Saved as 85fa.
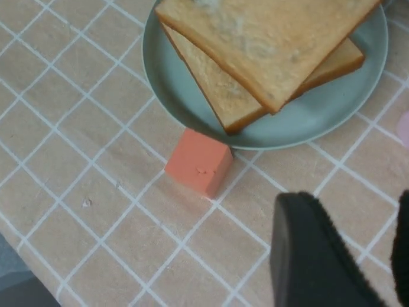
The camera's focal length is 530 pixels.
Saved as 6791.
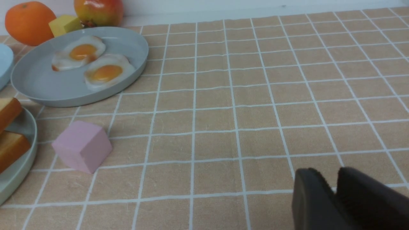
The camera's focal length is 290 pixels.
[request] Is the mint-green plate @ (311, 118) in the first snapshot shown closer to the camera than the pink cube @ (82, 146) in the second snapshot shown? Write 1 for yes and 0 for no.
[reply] 0
